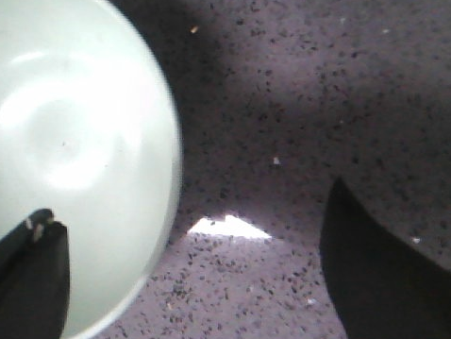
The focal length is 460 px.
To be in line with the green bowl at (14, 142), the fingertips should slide 8.0 cm to the left.
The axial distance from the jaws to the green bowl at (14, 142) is 9.9 cm.
